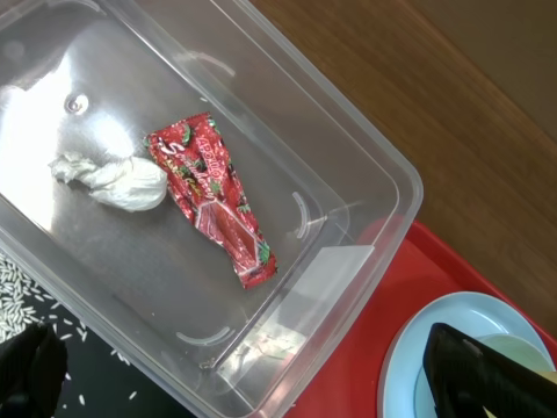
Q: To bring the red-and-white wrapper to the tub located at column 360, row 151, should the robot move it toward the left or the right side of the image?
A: Right.
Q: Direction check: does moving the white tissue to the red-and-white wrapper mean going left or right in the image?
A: Right.
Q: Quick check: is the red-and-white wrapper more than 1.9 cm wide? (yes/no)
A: Yes.
